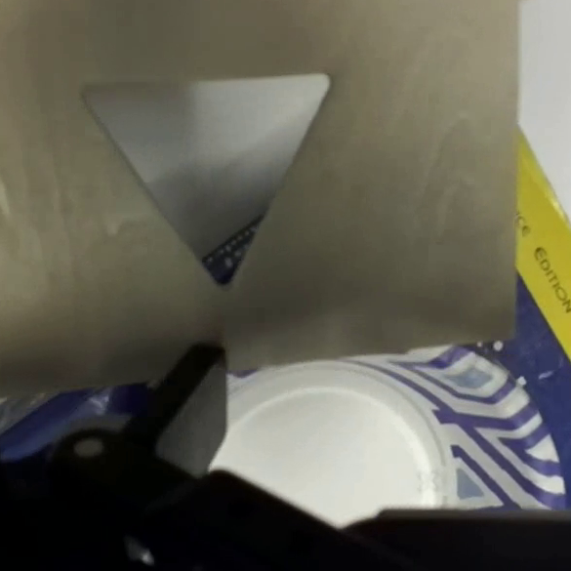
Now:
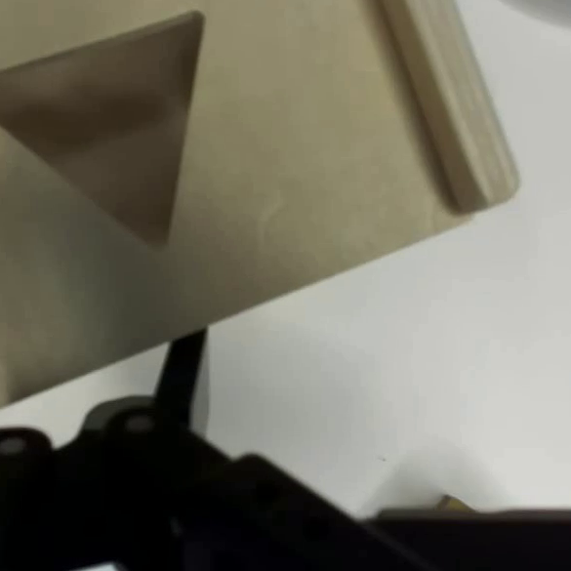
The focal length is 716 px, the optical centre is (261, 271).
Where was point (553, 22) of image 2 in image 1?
out of view
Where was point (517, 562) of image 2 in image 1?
on the gripper
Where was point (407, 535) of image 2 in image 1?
on the gripper
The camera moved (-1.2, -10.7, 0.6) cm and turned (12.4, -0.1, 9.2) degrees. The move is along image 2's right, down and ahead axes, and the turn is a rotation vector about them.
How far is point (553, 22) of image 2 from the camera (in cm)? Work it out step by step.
Same point in image 1: out of view, so can't triangulate
Depth by eye ≈ 29.3 cm
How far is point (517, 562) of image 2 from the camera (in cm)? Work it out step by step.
Same point in image 1: it moves with the camera, so can't triangulate
Depth by eye ≈ 8.8 cm
